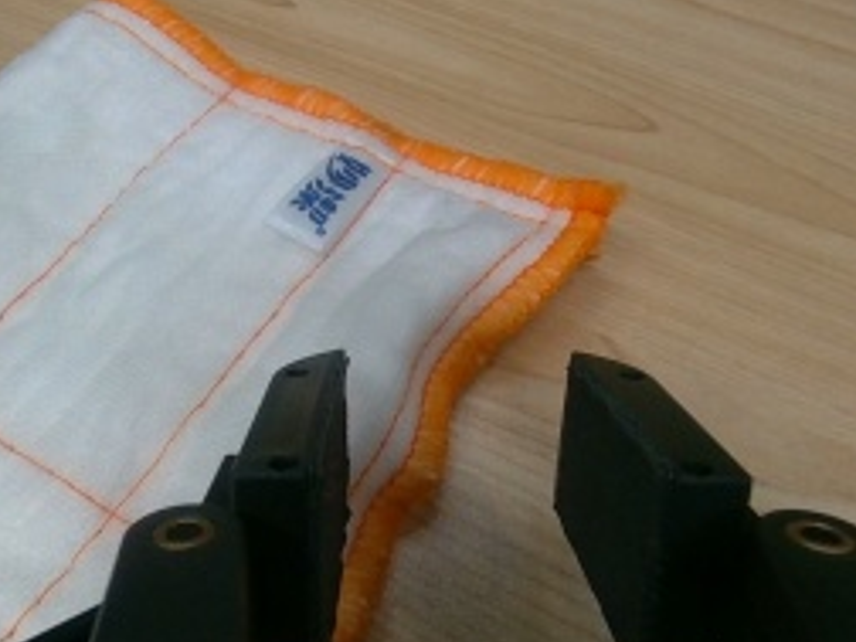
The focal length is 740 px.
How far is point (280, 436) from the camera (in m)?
0.08
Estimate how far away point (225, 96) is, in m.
0.17
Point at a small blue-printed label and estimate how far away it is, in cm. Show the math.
Location: (327, 202)
Opposite edges: (306, 178), (352, 219)
Apparent size = √((352 − 306)² + (219 − 178)²) = 62 px
Actual size ≈ 1.3 cm
Distance = focal length × actual size / apparent size = 740 × 1.3 / 62 = 15.5 cm
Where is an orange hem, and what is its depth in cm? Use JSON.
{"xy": [585, 198], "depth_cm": 14.6}
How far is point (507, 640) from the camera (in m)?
0.11
